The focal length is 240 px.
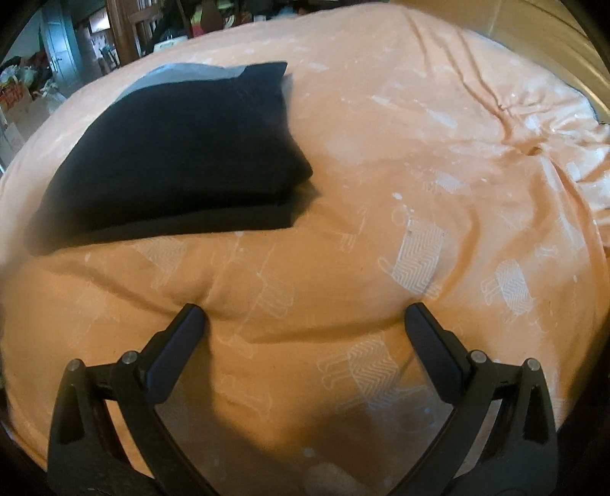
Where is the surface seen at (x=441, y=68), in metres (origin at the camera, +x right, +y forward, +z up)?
(0.281, 0.314, 0.357)

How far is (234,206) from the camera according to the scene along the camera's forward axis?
0.442 feet

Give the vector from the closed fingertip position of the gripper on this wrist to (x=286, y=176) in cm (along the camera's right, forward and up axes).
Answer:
(-1.1, 0.8, 7.8)

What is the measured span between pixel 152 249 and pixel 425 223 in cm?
17.1

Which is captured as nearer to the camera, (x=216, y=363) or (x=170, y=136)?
(x=216, y=363)

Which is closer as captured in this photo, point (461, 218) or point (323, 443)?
point (323, 443)

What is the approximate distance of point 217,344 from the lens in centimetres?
10.0

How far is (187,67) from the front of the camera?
0.841 ft

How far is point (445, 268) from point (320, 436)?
0.372 feet

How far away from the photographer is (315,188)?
0.153 metres

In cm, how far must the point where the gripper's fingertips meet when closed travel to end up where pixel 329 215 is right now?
5.7

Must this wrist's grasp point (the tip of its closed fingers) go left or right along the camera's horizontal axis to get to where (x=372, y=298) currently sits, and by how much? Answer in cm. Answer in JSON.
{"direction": "right", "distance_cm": 3.4}

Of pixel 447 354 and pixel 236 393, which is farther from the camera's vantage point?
pixel 236 393

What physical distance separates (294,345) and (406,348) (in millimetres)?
56

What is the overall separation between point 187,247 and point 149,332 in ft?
0.174

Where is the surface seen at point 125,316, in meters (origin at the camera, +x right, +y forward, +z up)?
(-0.098, 0.099, -0.040)

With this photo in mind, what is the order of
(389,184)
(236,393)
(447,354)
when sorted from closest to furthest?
(447,354), (236,393), (389,184)

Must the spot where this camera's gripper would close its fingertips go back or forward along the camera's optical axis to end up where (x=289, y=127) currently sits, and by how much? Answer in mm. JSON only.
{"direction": "forward", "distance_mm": 65}

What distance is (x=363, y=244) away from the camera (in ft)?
0.424

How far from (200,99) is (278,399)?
0.239 m

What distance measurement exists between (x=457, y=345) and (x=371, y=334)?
0.044 meters

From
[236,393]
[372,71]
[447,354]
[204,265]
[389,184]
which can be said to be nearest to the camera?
[447,354]

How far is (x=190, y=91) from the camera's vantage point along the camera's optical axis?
7.25 inches

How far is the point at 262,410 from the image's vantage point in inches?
3.35

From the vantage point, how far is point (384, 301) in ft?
0.369

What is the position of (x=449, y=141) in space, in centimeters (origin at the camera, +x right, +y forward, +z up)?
(15.4, 19.5, 10.8)

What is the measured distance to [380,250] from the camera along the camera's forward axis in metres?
0.127
